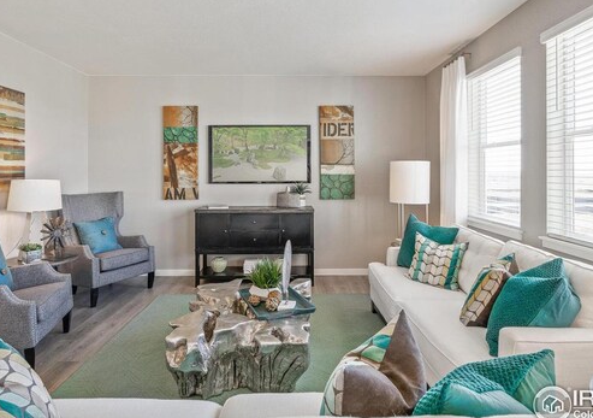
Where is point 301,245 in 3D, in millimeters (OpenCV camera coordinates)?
(57, 419, 4487)

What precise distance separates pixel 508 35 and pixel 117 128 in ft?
14.5

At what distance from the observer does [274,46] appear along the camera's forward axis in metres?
3.58

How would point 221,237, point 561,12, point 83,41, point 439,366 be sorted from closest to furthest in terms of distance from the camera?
point 439,366
point 561,12
point 83,41
point 221,237

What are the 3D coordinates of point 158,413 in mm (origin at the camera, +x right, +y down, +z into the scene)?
(-487, 717, 1365)

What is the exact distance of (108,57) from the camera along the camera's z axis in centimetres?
393

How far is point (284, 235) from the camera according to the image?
14.7ft

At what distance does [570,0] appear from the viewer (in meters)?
2.28

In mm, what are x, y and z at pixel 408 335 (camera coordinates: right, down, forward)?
(332, 372, 1140)

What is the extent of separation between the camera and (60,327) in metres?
3.21

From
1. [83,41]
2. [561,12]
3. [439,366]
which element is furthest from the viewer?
[83,41]

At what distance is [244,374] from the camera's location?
2256 mm

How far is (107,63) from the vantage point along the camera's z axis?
4152 millimetres

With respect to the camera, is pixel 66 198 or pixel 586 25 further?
pixel 66 198

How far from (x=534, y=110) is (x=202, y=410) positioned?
111 inches

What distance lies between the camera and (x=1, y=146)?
10.9 feet

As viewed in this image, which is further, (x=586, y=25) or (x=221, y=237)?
(x=221, y=237)

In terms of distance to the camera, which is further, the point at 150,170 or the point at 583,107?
the point at 150,170

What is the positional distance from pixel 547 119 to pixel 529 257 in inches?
38.9

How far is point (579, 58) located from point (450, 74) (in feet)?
5.13

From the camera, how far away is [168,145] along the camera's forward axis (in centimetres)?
476

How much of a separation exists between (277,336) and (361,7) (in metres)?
2.36

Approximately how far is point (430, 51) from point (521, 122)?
4.47 ft
